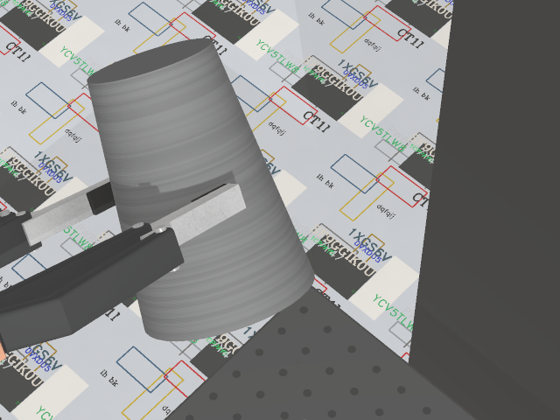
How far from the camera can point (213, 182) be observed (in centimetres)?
59.5

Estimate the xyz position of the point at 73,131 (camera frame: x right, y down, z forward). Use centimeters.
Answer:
(-29.5, -11.2, 208.2)

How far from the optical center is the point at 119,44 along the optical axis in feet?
7.103

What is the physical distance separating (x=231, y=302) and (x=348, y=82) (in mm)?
1538

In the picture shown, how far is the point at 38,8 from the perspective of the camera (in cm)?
220.5

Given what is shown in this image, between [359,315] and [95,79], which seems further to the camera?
[359,315]

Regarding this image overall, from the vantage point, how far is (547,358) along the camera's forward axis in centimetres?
101.9

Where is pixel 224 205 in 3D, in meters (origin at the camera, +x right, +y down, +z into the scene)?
(-0.022, -0.002, 0.577)

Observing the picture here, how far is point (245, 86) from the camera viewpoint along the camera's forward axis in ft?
6.953

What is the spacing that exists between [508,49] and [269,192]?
24.8 centimetres

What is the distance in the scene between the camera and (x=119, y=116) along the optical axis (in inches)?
23.32

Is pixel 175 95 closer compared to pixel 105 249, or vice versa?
pixel 105 249

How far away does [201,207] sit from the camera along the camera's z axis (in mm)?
569

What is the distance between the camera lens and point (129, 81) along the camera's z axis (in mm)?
586

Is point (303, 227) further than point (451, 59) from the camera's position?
Yes

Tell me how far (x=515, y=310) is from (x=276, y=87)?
115.0cm

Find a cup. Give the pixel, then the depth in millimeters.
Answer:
(180, 157), 591 millimeters

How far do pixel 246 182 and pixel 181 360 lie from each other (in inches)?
51.30
